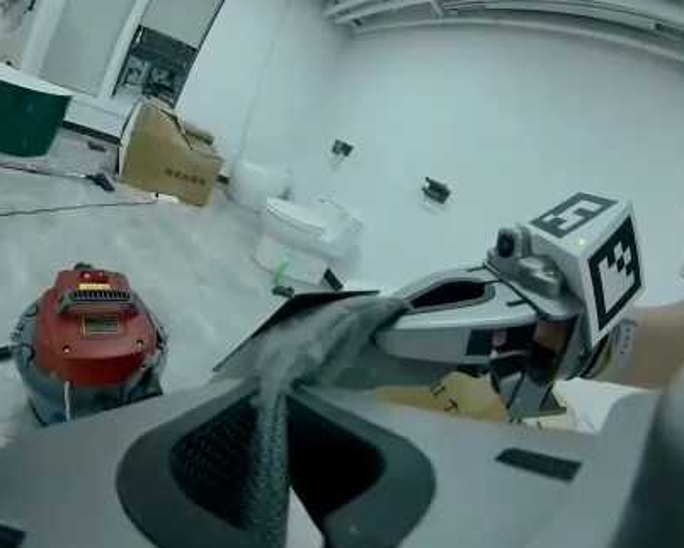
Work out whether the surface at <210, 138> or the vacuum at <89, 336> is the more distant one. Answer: The surface at <210, 138> is the more distant one.
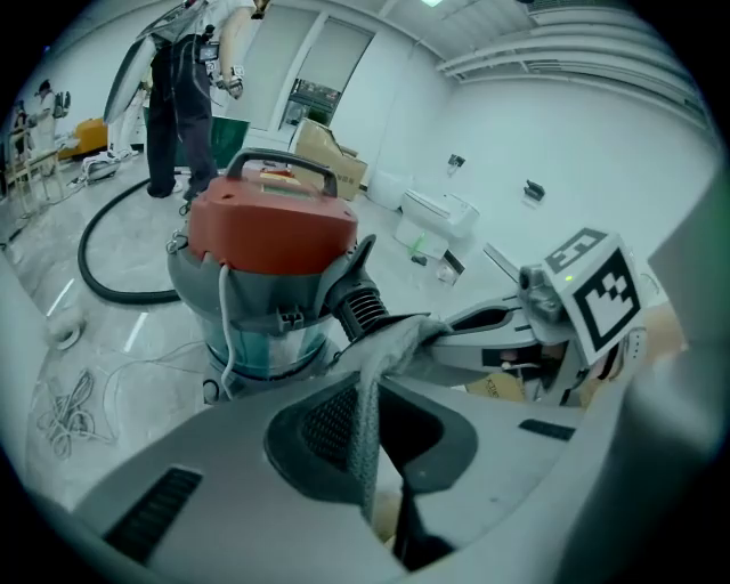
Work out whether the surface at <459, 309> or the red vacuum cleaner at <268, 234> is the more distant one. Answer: The surface at <459, 309> is the more distant one.
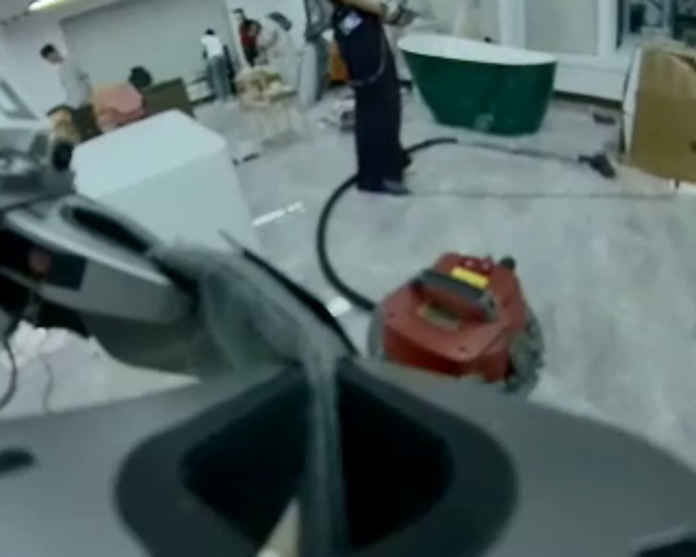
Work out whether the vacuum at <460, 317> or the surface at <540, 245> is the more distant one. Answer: The surface at <540, 245> is the more distant one.
